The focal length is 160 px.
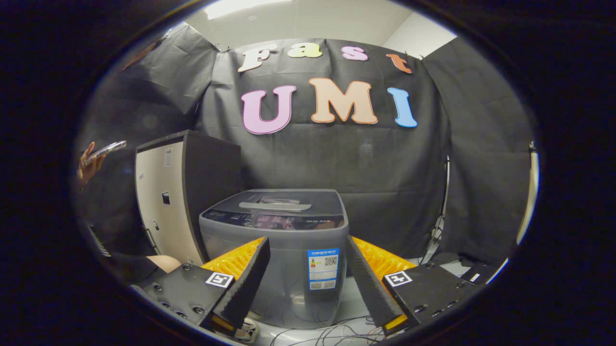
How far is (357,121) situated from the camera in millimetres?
683

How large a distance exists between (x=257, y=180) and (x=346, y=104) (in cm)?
60.1

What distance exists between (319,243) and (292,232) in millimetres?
55

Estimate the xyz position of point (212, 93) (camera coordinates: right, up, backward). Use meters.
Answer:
(-0.601, 0.591, -0.671)

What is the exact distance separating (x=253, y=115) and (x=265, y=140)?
0.577ft

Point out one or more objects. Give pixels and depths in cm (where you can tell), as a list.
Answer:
- tall cabinet [166,197]
- phone [105,151]
- washing machine [276,254]: 26.7 cm
- dark control panel [274,222]: 31.5 cm
- black cloth wall [385,168]: 69.9 cm
- light stand [440,216]: 74.1 cm

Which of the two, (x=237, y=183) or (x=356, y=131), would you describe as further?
(x=356, y=131)

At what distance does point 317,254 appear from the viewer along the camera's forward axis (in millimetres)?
269

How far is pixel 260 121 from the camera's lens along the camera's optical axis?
696mm

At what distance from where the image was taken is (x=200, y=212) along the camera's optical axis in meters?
0.342

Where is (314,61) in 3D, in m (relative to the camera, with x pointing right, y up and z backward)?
(0.011, 0.794, -0.670)

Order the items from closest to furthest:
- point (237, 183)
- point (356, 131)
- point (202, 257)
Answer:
point (202, 257) < point (237, 183) < point (356, 131)

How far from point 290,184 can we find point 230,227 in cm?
44.0

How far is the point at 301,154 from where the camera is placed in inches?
27.59

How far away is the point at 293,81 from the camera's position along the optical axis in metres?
0.677

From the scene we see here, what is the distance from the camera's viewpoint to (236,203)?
0.436m

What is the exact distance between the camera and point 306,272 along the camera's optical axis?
0.879 ft

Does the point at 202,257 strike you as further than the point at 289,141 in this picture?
No
